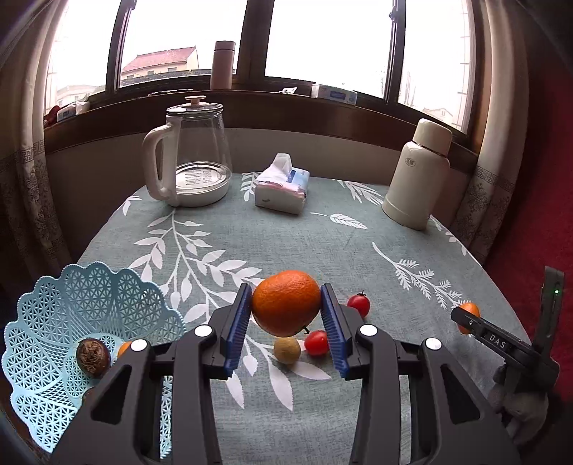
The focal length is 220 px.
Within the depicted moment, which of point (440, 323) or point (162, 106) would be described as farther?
point (162, 106)

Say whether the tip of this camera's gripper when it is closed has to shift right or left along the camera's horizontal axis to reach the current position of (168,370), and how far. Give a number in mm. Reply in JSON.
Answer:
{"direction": "left", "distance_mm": 42}

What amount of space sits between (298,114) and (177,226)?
0.471 metres

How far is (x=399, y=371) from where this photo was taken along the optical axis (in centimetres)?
6.1

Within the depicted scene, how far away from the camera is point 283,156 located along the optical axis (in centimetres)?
47.1

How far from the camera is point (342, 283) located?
0.288 m

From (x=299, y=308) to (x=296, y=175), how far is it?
0.379 meters

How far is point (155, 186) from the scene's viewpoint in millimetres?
323

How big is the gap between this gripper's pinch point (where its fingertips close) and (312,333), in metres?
0.101

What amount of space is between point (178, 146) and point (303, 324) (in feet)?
1.180

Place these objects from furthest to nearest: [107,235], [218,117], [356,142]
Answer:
[356,142]
[218,117]
[107,235]

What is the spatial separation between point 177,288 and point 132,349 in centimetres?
19.7

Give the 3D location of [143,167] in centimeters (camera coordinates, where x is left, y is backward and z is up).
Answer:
(22.9, -29.5, 11.0)

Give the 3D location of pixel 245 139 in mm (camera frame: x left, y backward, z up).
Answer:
(114, -601, 280)

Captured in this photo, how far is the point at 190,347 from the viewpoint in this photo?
64mm

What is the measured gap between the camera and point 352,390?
16.9 cm

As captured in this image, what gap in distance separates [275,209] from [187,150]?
0.664 feet

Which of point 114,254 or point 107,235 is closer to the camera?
point 114,254

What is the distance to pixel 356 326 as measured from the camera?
0.081 metres

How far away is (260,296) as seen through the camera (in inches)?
4.23

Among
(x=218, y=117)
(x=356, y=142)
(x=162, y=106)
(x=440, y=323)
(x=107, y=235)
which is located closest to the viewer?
(x=440, y=323)

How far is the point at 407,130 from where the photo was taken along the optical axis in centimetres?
62.8

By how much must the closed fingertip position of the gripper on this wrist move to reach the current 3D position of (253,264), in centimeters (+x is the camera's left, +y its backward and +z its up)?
(4.2, -16.4, -0.6)

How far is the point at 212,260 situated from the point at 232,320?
0.720 ft

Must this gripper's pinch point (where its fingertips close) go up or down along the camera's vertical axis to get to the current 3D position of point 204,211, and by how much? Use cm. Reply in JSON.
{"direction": "up", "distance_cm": 7.7}

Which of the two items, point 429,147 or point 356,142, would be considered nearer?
point 429,147

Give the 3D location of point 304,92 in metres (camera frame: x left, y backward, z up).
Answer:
(-0.067, -0.614, 0.465)
